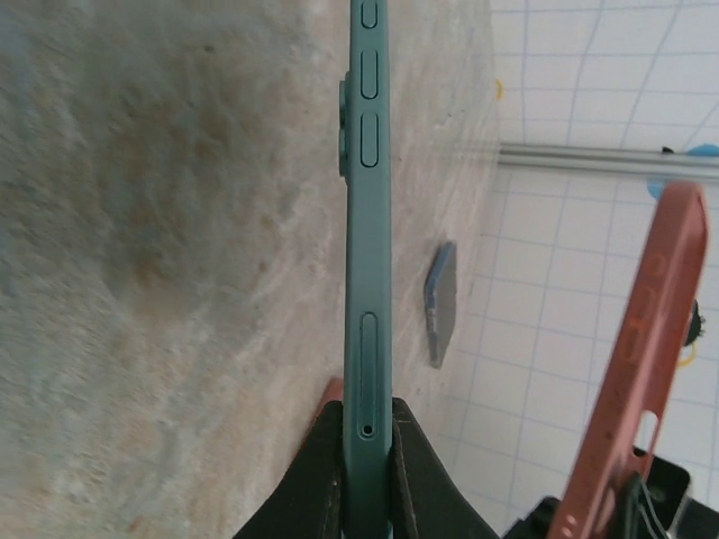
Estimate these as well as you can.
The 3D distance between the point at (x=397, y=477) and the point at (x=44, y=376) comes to 3.4 inches.
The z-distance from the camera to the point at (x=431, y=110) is 13.6 inches.
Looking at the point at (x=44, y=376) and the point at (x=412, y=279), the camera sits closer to the point at (x=44, y=376).
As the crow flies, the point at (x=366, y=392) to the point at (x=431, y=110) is 12.3 inches.
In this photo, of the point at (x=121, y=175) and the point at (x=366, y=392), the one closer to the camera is the point at (x=366, y=392).
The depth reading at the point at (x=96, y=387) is 4.4 inches.
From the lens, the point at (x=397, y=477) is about 2.6 inches away.
